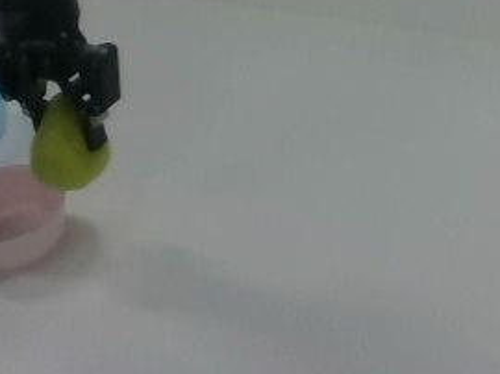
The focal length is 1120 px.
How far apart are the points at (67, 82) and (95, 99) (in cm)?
2.9
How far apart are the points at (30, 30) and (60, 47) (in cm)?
3.4
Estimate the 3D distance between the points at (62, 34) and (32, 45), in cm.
4.0
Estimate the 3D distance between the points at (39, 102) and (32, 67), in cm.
5.0
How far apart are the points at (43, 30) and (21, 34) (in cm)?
1.9
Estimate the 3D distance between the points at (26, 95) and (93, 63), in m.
0.10
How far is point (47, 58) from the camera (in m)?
0.99
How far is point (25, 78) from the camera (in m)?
1.02
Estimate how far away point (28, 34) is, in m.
0.96
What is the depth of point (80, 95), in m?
1.00
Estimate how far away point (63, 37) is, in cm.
98.0
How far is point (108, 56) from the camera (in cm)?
98.2
